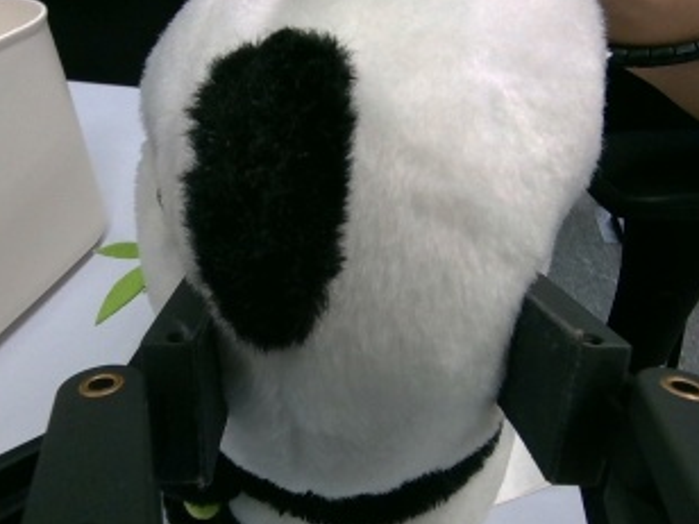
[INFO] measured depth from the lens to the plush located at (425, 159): 7.6 cm
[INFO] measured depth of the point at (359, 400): 9.7 cm
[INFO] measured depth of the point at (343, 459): 10.5 cm
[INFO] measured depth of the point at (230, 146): 7.7 cm
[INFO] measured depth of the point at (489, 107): 7.9 cm
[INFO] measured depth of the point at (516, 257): 8.3 cm
